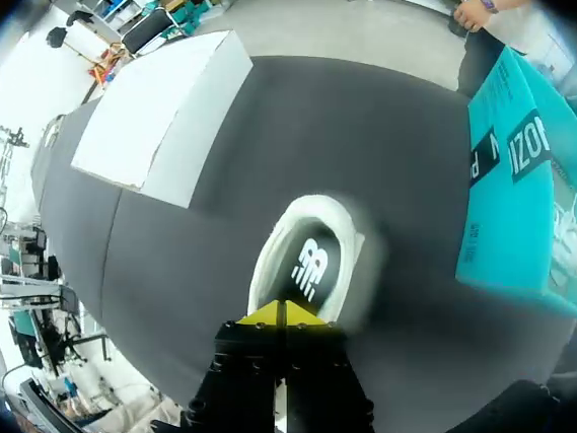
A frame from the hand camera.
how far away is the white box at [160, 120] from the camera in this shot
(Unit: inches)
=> 8.8 inches
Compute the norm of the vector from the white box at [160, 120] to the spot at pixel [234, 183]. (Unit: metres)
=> 0.138 metres
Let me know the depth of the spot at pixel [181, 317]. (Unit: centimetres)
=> 27.6 centimetres
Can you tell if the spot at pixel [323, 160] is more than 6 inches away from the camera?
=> yes
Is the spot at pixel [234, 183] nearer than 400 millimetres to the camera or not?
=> yes
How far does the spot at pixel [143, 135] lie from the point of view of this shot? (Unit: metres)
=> 0.226 metres
